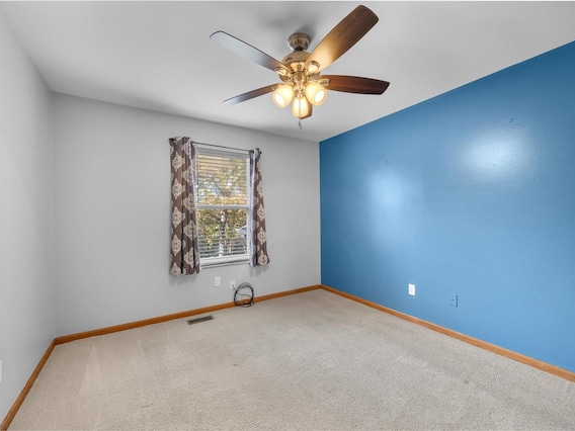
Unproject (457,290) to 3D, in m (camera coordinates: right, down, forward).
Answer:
(1.67, 0.75, 2.73)

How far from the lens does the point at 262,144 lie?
3.91 metres

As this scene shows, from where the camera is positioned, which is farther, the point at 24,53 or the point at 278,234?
the point at 278,234

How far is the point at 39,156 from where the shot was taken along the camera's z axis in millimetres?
2215

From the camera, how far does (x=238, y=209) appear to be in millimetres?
3774

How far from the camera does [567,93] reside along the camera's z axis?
2044mm

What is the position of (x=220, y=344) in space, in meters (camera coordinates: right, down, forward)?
(-0.64, 1.22, 2.57)

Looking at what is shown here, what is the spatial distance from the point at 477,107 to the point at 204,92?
101 inches

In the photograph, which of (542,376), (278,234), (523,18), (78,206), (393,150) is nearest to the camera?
(523,18)

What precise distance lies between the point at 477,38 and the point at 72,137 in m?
3.56

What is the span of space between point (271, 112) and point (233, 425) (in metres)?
2.90

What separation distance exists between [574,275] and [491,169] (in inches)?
39.1

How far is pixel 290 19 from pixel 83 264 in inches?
113

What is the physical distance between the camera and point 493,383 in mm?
1968

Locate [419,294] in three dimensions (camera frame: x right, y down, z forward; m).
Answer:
(1.46, 0.88, 3.05)

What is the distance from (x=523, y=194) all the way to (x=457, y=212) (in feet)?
1.77

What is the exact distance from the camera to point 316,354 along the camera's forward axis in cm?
239

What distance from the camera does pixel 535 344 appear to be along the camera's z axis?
7.26 ft

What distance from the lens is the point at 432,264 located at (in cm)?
294

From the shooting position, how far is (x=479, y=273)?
256cm

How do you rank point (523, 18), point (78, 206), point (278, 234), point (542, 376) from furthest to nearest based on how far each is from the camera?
point (278, 234) > point (78, 206) > point (542, 376) > point (523, 18)

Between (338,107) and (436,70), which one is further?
(338,107)

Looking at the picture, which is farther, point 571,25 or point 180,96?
point 180,96
